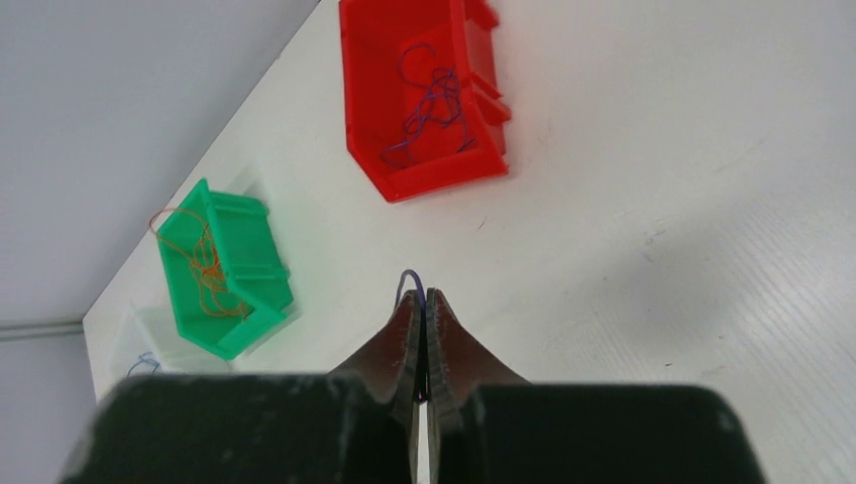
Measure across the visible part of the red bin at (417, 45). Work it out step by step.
True size ≈ 12.8 cm
Edges: (345, 102), (499, 93)
Size in the image = √((499 - 345)² + (102 - 93)²) = 154 px
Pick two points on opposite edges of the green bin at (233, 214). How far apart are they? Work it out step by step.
True size ≈ 20.0 cm
Edges: (205, 180), (244, 350)
Size in the image = √((244 - 205)² + (350 - 180)²) = 174 px
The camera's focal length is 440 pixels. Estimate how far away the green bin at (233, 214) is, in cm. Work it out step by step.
Distance = focal length · true size / size in the image = 440 · 20.0 / 174 = 50.6 cm
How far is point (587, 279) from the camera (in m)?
0.328
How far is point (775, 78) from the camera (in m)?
0.274
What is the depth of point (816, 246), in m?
0.257
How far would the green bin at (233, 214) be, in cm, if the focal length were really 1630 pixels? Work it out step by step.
Distance = focal length · true size / size in the image = 1630 · 20.0 / 174 = 187.4 cm
